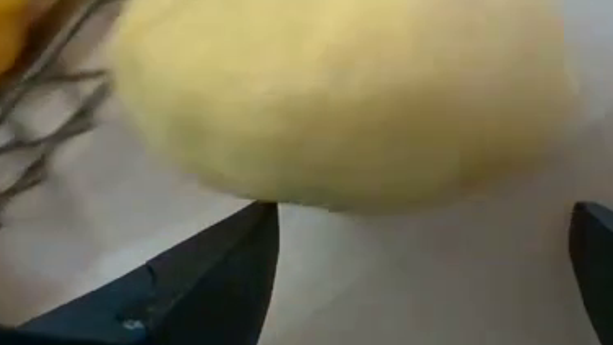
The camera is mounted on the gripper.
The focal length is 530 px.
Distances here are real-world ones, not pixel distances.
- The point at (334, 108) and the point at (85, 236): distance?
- A string stretched from the point at (334, 108) to the point at (85, 236) would measure 11.0 centimetres.
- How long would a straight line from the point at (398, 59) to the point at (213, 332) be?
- A straight line from the point at (398, 59) to the point at (213, 332) would be 4.9 centimetres long.
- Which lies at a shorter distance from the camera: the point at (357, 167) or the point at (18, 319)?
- Out of the point at (357, 167) and the point at (18, 319), closest to the camera is the point at (357, 167).
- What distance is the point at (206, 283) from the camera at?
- From where the picture was taken, the point at (206, 283) is about 7.4 centimetres away.
